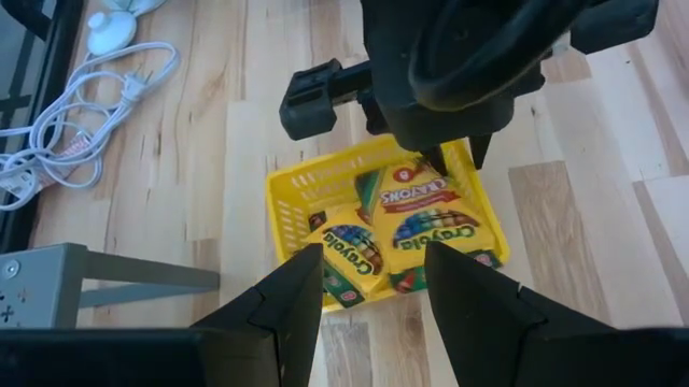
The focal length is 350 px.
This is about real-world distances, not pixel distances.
What's the spatial distance between the spot at pixel x=282, y=188 and the spot at pixel x=174, y=182? Round it.

15 cm or so.

The spot at pixel x=646, y=313: less than 44 cm from camera?

yep

Estimate the distance from the camera to the spot at pixel x=174, y=182. Round it.

Estimated at 36 cm.

how far away is the spot at pixel x=58, y=123 from the camera in this shot
Round it.

About 39 cm.

